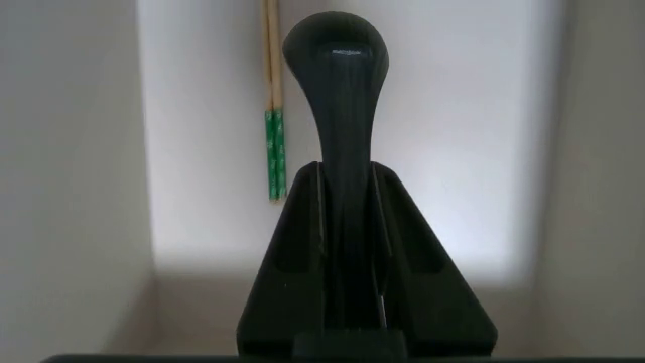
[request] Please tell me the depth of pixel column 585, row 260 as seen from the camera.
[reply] 22.0 cm.
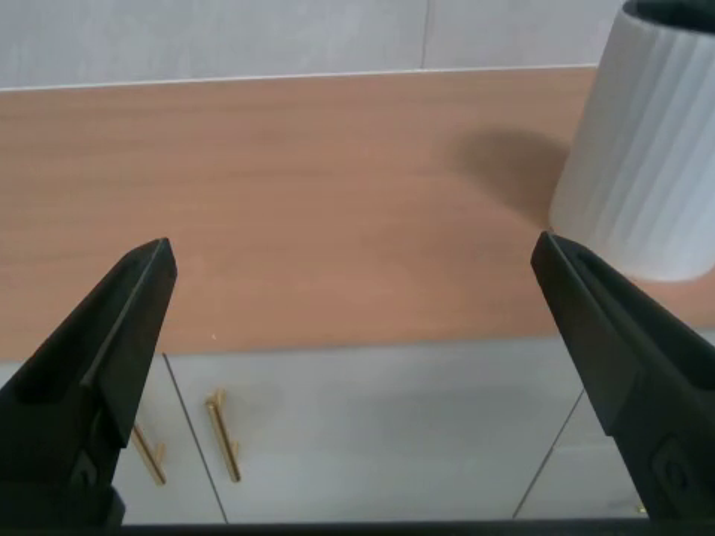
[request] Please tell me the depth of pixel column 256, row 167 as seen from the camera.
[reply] 59.5 cm.
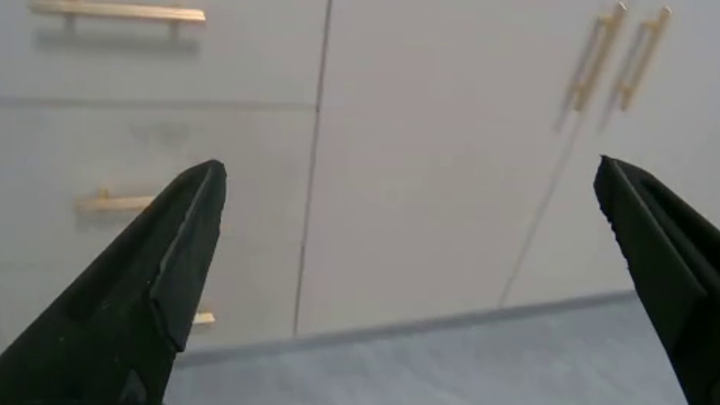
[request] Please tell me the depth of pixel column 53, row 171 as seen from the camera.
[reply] 59.8 cm.
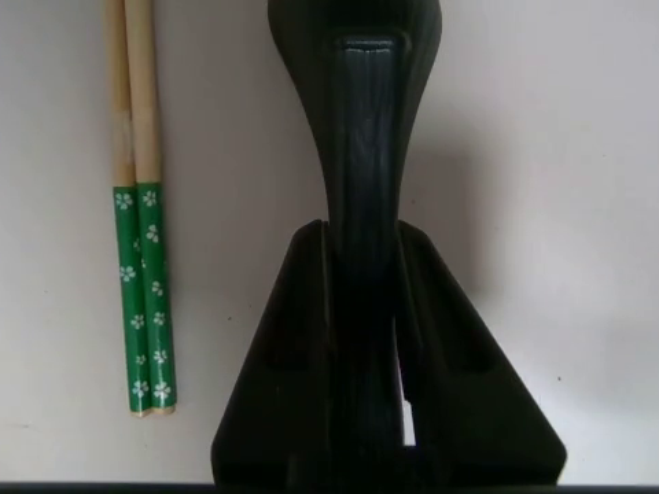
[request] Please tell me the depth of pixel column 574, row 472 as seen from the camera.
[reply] 15.7 cm.
